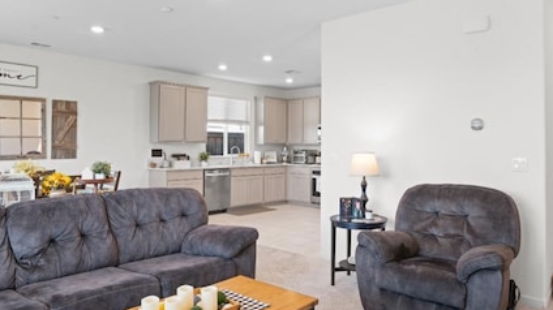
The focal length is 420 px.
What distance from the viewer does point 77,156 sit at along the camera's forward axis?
649cm

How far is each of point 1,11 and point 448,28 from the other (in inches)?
173

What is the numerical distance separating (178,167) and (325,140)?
379 centimetres

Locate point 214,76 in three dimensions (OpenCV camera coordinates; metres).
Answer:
(-1.19, -1.54, 8.26)

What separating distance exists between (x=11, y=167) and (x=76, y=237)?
3.71 m

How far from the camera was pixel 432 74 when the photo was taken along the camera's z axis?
3.75m

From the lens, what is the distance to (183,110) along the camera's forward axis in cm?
761

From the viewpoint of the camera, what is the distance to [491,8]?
11.2 ft

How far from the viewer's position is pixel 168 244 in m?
3.37

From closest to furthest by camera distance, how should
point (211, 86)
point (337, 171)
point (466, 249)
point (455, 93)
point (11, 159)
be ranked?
point (466, 249) < point (455, 93) < point (337, 171) < point (11, 159) < point (211, 86)

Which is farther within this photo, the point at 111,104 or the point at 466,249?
the point at 111,104

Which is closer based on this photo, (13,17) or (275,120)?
(13,17)

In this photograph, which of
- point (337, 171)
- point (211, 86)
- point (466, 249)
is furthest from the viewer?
point (211, 86)

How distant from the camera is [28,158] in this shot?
6.06 m

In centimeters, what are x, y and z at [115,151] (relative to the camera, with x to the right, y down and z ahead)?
(-258, -5, 693)

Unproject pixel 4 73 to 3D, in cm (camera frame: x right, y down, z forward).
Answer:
(-361, -109, 584)

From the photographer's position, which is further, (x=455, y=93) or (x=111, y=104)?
(x=111, y=104)

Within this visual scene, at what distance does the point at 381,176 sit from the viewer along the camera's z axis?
415 cm

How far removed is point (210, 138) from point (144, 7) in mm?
4518

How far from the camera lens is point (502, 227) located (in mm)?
2902

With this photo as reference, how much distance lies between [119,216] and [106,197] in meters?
0.20

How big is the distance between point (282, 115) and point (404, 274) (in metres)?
7.07

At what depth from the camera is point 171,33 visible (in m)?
5.19
